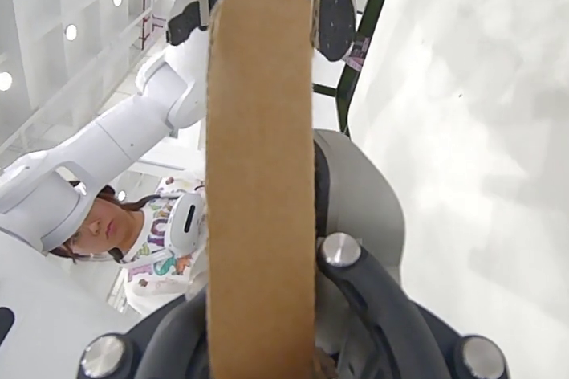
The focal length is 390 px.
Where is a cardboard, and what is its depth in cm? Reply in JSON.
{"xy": [261, 30], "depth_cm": 8.1}
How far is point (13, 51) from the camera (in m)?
4.621
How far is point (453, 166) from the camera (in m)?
0.355
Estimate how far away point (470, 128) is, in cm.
33.5
